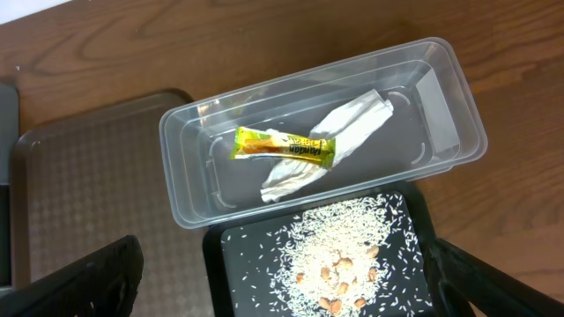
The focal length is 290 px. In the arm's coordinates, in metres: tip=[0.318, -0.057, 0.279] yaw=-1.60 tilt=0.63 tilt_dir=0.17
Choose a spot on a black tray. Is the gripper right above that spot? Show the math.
Black tray: pixel (213, 263)
Where the gripper would land: (311, 225)
Gap right in the image ≈ -0.129 m
Gap up in the image ≈ -0.051 m
Image right, in the arm's axes = (cos(yaw), sin(yaw)) = (cos(-1.60), sin(-1.60)) = (-0.029, -1.000)
Image up, in the arm's axes = (-sin(yaw), cos(yaw)) = (1.000, -0.029)
Move = gap right · image right + gap up · image up = -0.129 · (-0.029, -1.000) + (-0.051) · (1.000, -0.029) = (-0.047, 0.130) m
New position = tip + move = (0.318, -0.057) + (-0.047, 0.130) = (0.271, 0.073) m
Distance to move = √((-0.047)² + 0.130²) = 0.138 m
Lined up (within 0.02 m)? 0.138 ≥ 0.02, so no
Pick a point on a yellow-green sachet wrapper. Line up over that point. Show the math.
Yellow-green sachet wrapper: pixel (282, 147)
Where the gripper would land: (311, 225)
Gap right in the image ≈ -0.035 m
Gap up in the image ≈ 0.098 m
Image right, in the arm's axes = (cos(yaw), sin(yaw)) = (cos(-1.60), sin(-1.60)) = (-0.029, -1.000)
Image up, in the arm's axes = (-sin(yaw), cos(yaw)) = (1.000, -0.029)
Move = gap right · image right + gap up · image up = -0.035 · (-0.029, -1.000) + 0.098 · (1.000, -0.029) = (0.099, 0.032) m
New position = tip + move = (0.318, -0.057) + (0.099, 0.032) = (0.417, -0.025) m
Distance to move = √(0.099² + 0.032²) = 0.104 m
Already lined up (within 0.02 m)? 0.104 ≥ 0.02, so no
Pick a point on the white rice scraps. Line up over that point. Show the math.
White rice scraps: pixel (335, 255)
Where the gripper would land: (311, 225)
Gap right in the image ≈ 0.029 m
Gap up in the image ≈ -0.037 m
Image right, in the arm's axes = (cos(yaw), sin(yaw)) = (cos(-1.60), sin(-1.60)) = (-0.029, -1.000)
Image up, in the arm's axes = (-sin(yaw), cos(yaw)) = (1.000, -0.029)
Move = gap right · image right + gap up · image up = 0.029 · (-0.029, -1.000) + (-0.037) · (1.000, -0.029) = (-0.038, -0.028) m
New position = tip + move = (0.318, -0.057) + (-0.038, -0.028) = (0.280, -0.085) m
Distance to move = √((-0.038)² + (-0.028)²) = 0.047 m
Already lined up (within 0.02 m)? 0.047 ≥ 0.02, so no
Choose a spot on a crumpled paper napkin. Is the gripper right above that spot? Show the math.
Crumpled paper napkin: pixel (353, 123)
Where the gripper would land: (311, 225)
Gap right in the image ≈ 0.055 m
Gap up in the image ≈ 0.127 m
Image right, in the arm's axes = (cos(yaw), sin(yaw)) = (cos(-1.60), sin(-1.60)) = (-0.029, -1.000)
Image up, in the arm's axes = (-sin(yaw), cos(yaw)) = (1.000, -0.029)
Move = gap right · image right + gap up · image up = 0.055 · (-0.029, -1.000) + 0.127 · (1.000, -0.029) = (0.125, -0.059) m
New position = tip + move = (0.318, -0.057) + (0.125, -0.059) = (0.443, -0.116) m
Distance to move = √(0.125² + (-0.059)²) = 0.138 m
Lined up (within 0.02 m)? 0.138 ≥ 0.02, so no
